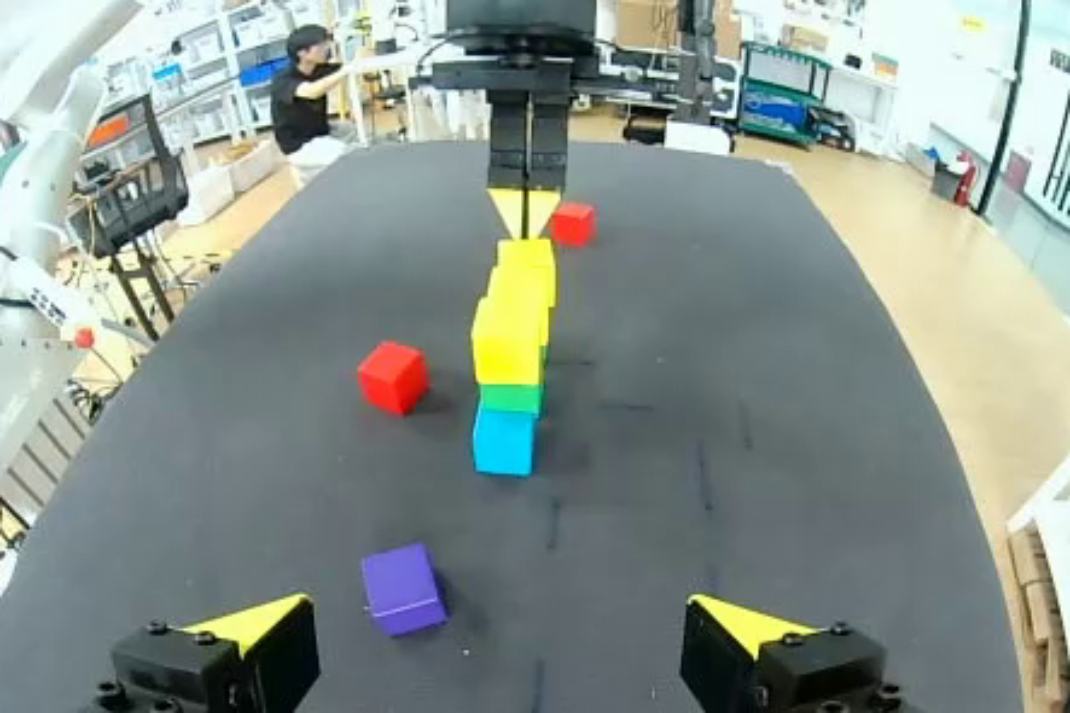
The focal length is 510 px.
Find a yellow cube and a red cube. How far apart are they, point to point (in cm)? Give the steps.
Yellow cube: at (506, 339), depth: about 22.7 cm
Red cube: at (392, 375), depth: about 29.8 cm
Difference across the image: about 7.0 cm
Depth difference = 29.8 - 22.7 = 7.1 cm
Straight-line distance = sqrt(difference across the image^2 + depth difference^2) = sqrt(7.0^2 + 7.1^2) = 10.0 cm
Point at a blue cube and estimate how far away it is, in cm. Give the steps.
Pixel: (506, 431)
Edge pixels: (502, 472), (505, 411)
Apparent span = sqrt((505 - 502)^2 + (472 - 411)^2) = 61 px
True span: about 3.3 cm
Depth = focal length * true span / apparent span = 510 * 3.3 / 61 = 27.6 cm
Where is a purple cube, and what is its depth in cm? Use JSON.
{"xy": [397, 576], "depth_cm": 21.2}
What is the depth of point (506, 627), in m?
0.224
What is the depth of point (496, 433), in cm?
26.9
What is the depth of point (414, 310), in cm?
39.3
